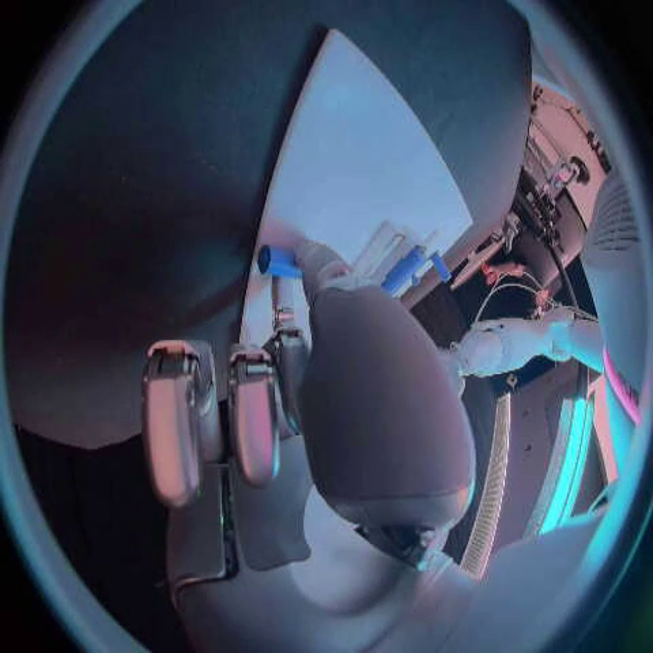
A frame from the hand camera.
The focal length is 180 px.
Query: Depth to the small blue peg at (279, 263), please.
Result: It's roughly 4.4 in from the lens.
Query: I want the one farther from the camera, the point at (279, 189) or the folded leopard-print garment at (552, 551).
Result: There isn't a folded leopard-print garment in this view.
